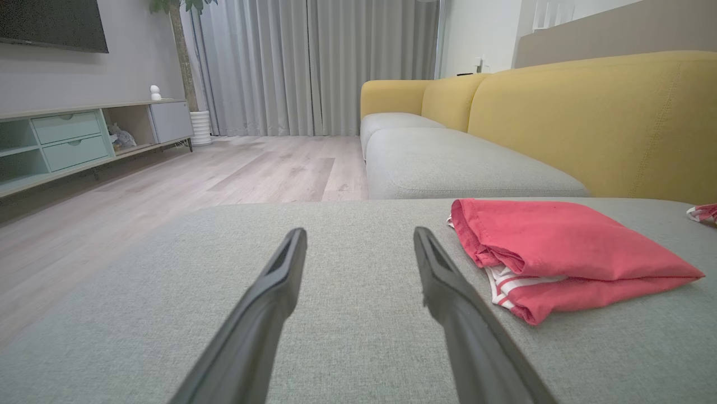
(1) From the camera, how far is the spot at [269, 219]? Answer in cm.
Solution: 40.5 centimeters
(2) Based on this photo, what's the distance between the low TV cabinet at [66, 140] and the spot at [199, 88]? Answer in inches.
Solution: 86.5 inches
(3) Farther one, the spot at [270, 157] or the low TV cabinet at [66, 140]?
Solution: the spot at [270, 157]
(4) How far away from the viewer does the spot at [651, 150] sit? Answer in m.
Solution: 0.600 meters
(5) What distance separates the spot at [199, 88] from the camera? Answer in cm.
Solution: 328.3 centimeters
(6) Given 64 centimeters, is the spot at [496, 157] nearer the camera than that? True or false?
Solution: false
